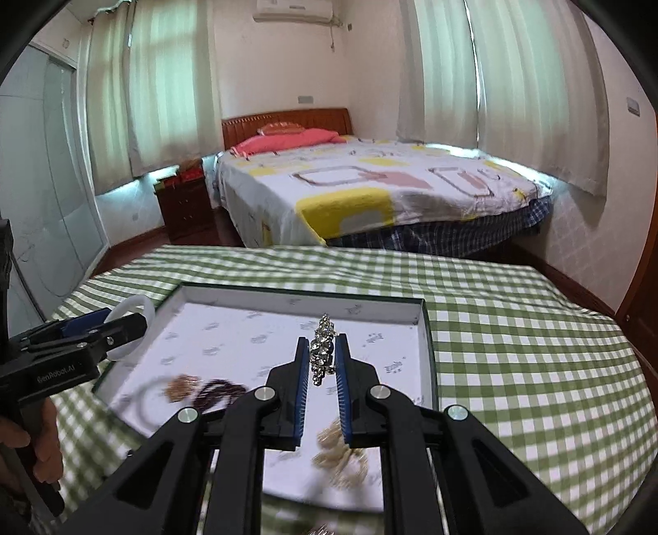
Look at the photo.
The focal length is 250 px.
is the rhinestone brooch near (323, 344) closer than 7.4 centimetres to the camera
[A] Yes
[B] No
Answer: [B]
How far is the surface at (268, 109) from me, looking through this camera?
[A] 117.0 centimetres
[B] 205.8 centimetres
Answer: [B]
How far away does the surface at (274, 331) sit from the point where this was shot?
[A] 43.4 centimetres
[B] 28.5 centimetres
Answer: [B]
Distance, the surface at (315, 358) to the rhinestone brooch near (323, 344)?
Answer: 0.9 centimetres
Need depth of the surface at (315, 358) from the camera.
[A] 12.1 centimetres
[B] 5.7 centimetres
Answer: [A]
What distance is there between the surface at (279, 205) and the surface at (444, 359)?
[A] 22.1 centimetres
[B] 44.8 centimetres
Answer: [B]
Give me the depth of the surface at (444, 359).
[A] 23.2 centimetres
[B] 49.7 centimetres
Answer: [A]
